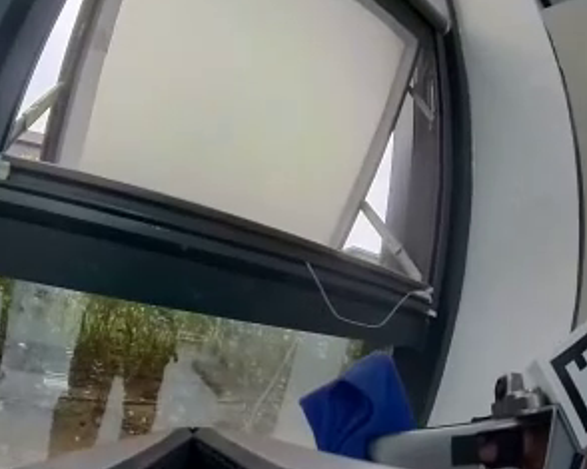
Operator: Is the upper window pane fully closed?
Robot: No, the upper window pane is tilted open.
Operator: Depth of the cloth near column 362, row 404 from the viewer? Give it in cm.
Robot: 18.9 cm
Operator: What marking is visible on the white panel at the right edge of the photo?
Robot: Bold black angular shapes
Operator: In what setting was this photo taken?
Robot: The photo was taken indoors, beside a dark-framed window.
